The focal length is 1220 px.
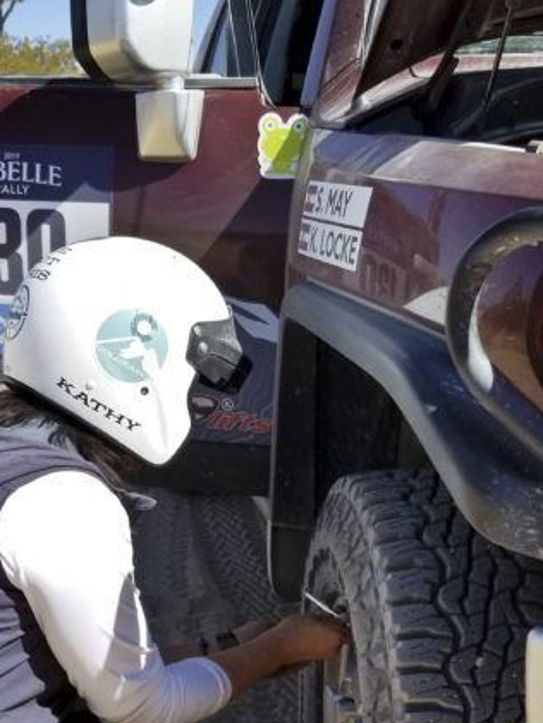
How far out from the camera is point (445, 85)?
2386mm

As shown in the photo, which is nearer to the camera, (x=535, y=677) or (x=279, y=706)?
(x=535, y=677)

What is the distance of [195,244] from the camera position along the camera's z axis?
330 cm

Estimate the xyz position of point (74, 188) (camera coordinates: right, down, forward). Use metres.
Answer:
(-0.54, -0.47, 3.35)

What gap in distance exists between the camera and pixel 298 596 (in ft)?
9.85

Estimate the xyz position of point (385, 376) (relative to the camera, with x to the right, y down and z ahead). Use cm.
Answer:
(17, 2, 187)

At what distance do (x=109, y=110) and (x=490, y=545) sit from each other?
6.35 ft

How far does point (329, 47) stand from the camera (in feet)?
9.26

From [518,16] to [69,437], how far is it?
1.16 meters

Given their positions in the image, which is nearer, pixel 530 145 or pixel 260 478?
pixel 530 145

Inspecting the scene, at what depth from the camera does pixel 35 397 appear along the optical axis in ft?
7.46

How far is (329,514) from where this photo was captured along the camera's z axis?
222cm

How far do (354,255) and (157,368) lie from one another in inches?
16.2

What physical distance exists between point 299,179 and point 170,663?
110cm

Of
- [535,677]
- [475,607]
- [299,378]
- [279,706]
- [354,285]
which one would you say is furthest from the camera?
[279,706]

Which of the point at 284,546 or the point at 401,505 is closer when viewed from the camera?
the point at 401,505

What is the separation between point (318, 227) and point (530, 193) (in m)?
0.89

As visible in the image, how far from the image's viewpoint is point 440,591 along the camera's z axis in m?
1.83

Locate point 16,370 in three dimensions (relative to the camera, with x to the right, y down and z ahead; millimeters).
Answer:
(-471, 16, 2236)

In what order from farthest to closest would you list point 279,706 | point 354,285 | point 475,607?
point 279,706 > point 354,285 > point 475,607

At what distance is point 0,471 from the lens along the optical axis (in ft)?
6.89

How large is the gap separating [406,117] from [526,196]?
913 mm

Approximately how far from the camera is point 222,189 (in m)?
3.30
